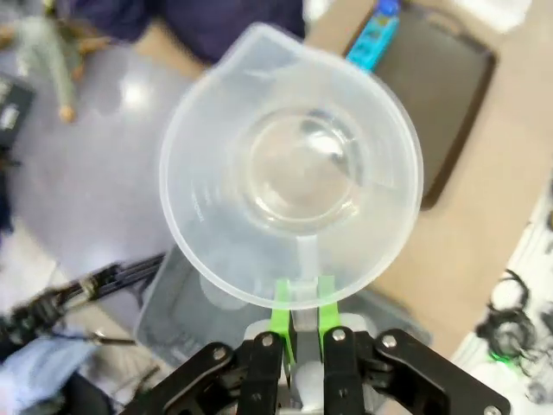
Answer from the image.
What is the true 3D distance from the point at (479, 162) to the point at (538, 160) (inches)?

6.4 inches

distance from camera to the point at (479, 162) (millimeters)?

521 millimeters

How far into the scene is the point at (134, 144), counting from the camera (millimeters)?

1668 millimeters

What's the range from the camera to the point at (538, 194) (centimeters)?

49.6 centimeters

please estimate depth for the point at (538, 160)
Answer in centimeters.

49.3 centimeters

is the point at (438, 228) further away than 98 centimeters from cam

no

